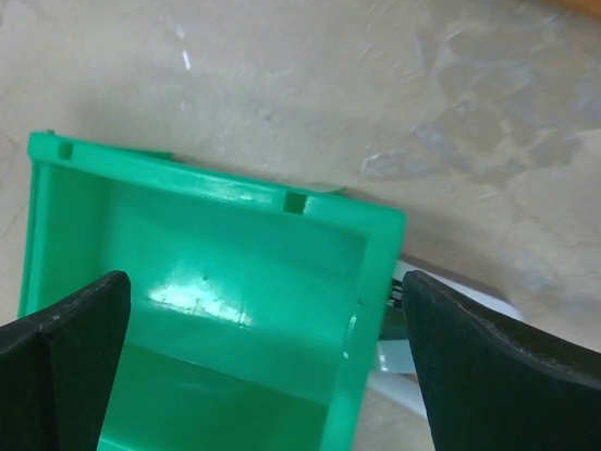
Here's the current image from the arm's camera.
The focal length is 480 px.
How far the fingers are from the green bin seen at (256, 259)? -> 0.091 m
